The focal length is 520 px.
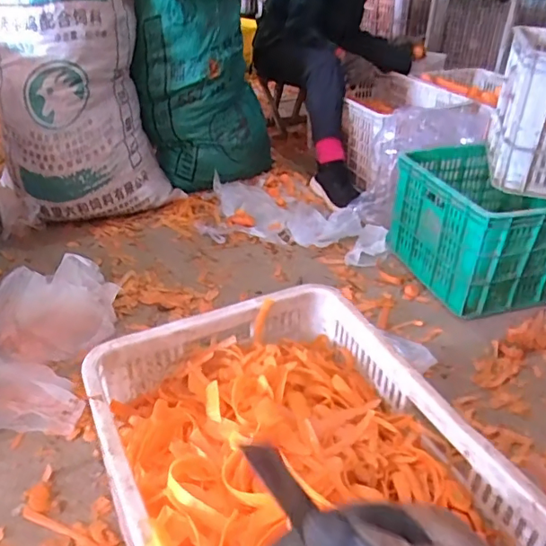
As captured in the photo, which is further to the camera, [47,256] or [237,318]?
[47,256]

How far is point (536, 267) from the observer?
1103mm

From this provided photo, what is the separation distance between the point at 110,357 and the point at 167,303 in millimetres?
489

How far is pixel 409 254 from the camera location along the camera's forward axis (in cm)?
126.5

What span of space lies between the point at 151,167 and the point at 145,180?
0.193 ft

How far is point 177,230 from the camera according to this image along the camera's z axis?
140.5 centimetres

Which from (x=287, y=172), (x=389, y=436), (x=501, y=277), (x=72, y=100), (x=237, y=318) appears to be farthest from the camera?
(x=287, y=172)

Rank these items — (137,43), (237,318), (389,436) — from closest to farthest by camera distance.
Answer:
(389,436), (237,318), (137,43)

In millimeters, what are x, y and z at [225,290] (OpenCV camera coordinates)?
(-108, 37, 1182)

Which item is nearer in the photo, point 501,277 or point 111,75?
point 501,277

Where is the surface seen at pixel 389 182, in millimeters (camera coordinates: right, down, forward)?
(332, -261, 1465)

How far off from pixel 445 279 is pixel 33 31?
3.619ft

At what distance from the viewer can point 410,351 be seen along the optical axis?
103.2 cm

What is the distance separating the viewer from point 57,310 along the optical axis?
1.03 m

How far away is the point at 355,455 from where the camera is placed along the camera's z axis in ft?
1.88

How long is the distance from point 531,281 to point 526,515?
2.363 feet

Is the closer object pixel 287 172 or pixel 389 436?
pixel 389 436

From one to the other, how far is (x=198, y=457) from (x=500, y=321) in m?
0.82

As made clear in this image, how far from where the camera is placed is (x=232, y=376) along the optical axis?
2.165 feet

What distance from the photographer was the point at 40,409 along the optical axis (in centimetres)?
88.2

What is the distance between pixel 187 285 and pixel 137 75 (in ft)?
2.21

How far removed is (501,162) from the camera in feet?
3.54

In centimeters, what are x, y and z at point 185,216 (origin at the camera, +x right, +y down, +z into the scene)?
(-25.0, -16.2, 145.3)
